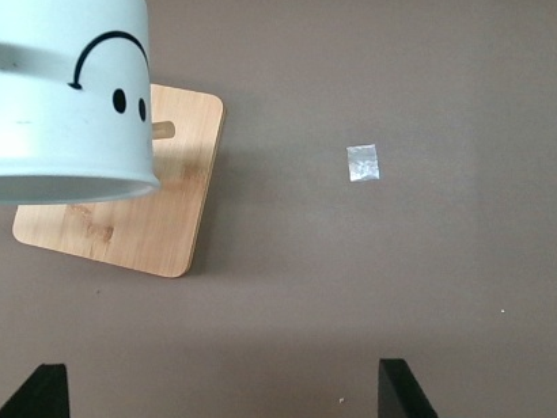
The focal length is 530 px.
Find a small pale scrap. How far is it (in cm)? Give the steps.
Pixel: (362, 155)
Edges: (361, 145), (365, 179)
Span in pixels = sqrt((365 - 361)^2 + (179 - 145)^2) = 34 px
True span: about 2.9 cm
Distance from the camera = focal length * true span / span in pixels = 530 * 2.9 / 34 = 45.2 cm
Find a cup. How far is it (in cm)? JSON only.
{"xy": [30, 80], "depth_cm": 17.5}
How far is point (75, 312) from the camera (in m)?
0.455
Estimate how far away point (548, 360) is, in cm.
40.7
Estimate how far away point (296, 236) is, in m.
0.443
